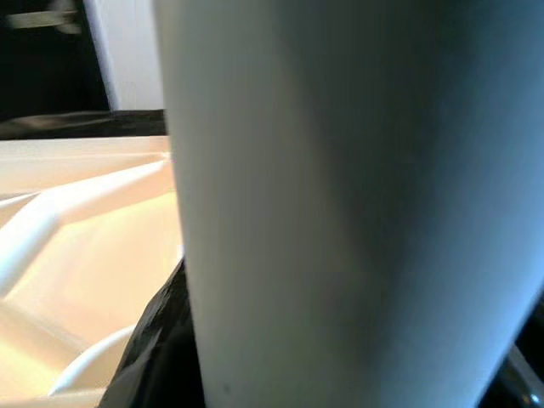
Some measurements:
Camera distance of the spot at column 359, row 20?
Depth: 3.9 centimetres.
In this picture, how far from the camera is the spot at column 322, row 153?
Looks like 4.6 centimetres.
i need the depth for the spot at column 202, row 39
The spot at column 202, row 39 sits about 5.6 centimetres away.
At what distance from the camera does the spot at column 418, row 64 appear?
The spot at column 418, row 64 sits about 4.0 centimetres away.
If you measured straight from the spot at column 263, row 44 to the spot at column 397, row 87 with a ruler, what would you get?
About 1.7 centimetres apart.
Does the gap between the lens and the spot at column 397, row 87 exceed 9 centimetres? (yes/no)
no
